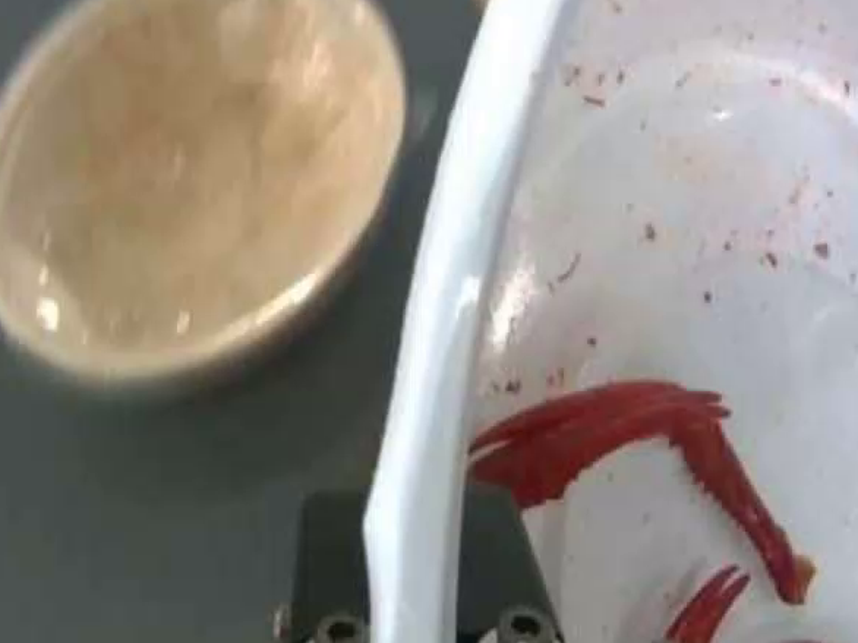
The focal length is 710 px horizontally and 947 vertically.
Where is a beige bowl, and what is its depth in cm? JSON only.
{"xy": [180, 154], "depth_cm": 36.1}
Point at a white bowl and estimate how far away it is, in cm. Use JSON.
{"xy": [806, 167], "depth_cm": 16.4}
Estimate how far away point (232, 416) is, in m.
0.34
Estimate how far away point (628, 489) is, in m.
0.16
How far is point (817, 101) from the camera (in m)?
0.16
